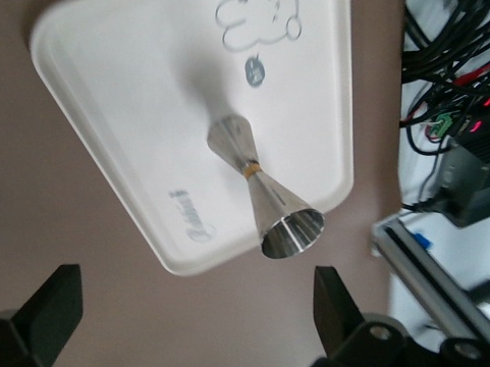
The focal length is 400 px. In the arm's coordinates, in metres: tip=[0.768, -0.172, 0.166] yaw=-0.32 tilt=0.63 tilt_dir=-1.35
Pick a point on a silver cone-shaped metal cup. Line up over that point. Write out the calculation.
Silver cone-shaped metal cup: at (290, 226)
Going straight down, the gripper lands at: (129, 104)
Gap right in the image ≈ 0.080 m
Gap up in the image ≈ -0.055 m
Image right, in the arm's axes = (cos(yaw), sin(yaw)) = (cos(-0.32), sin(-0.32)) = (0.949, -0.315)
Image up, in the arm's axes = (-sin(yaw), cos(yaw)) = (0.315, 0.949)
Move = gap right × image right + gap up × image up = 0.080 × (0.949, -0.315) + (-0.055) × (0.315, 0.949) = (0.059, -0.077) m
Target = tip + move = (0.768, -0.172) + (0.059, -0.077) = (0.827, -0.249) m
Distance to move = √(0.059² + (-0.077)²) = 0.097 m
Lined up to begin with (within 0.02 m)? 0.097 ≥ 0.02, so no
